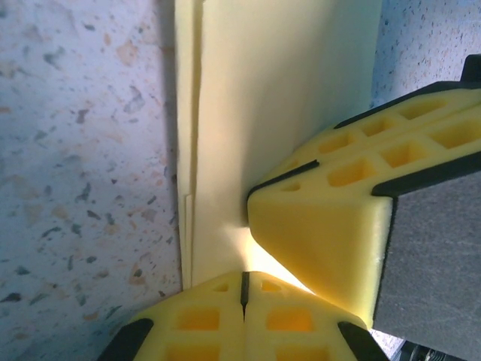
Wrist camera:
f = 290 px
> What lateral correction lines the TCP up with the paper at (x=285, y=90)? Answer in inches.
0.5 in right.
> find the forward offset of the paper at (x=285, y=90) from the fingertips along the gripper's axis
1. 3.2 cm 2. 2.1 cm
2
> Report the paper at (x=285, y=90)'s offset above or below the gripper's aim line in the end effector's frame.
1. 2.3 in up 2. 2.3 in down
1
